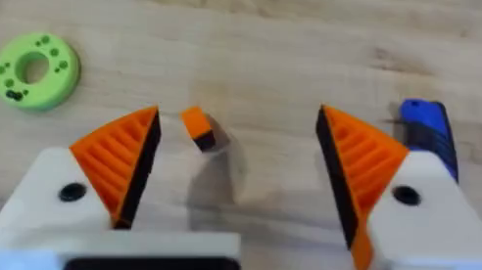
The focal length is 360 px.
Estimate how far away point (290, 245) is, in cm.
36.4
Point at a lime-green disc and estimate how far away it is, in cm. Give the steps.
Pixel: (39, 96)
Edge pixels: (36, 33), (36, 109)
Size in the image = 109 - 33 = 76 px
Real size ≈ 8.9 cm
Depth = focal length × real size / size in the image = 360 × 8.9 / 76 = 42.2 cm
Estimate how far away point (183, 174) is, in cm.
38.5
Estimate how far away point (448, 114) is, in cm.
40.2
